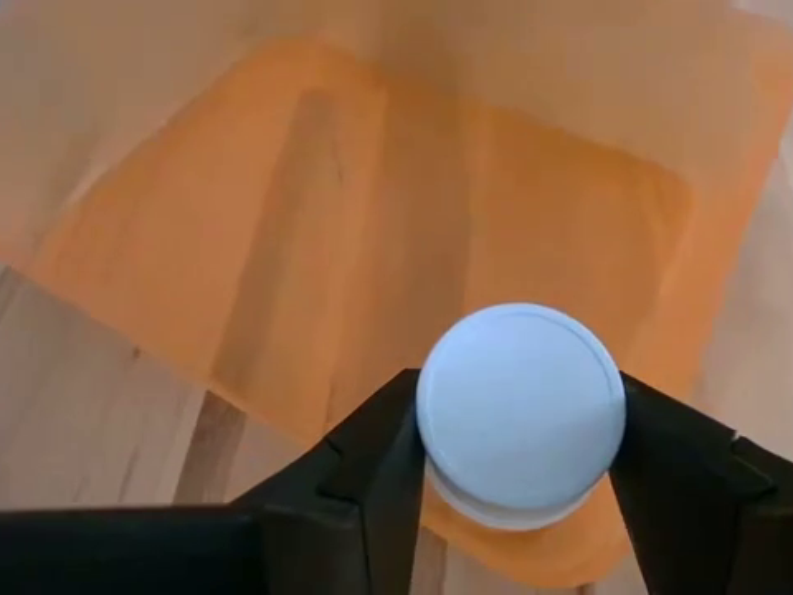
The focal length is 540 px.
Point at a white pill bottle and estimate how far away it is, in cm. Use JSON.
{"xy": [522, 410], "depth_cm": 9.2}
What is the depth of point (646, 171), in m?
0.228
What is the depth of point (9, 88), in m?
0.187
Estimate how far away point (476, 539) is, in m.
0.159
